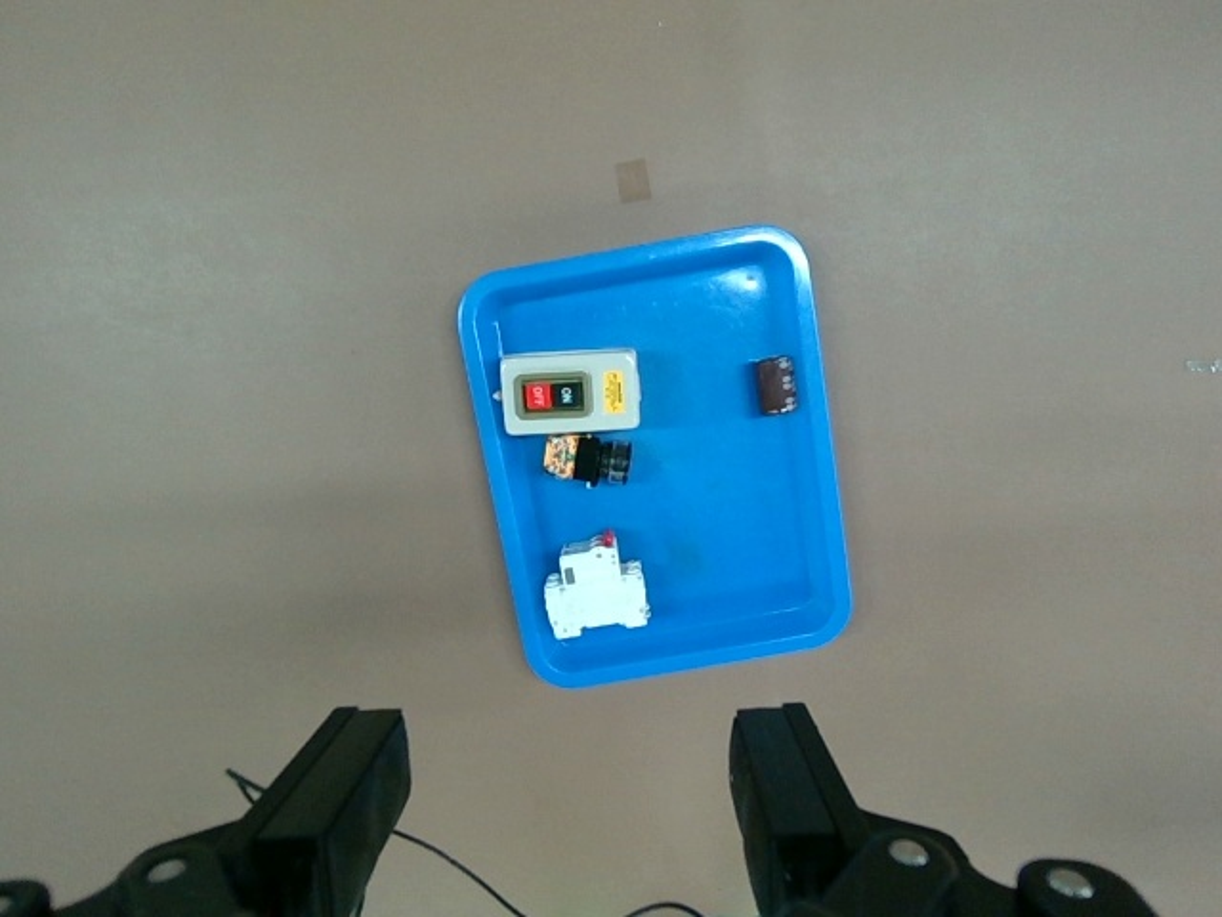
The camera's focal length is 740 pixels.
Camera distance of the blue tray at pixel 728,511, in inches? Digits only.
23.9
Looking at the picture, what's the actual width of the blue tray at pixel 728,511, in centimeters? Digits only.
26.6
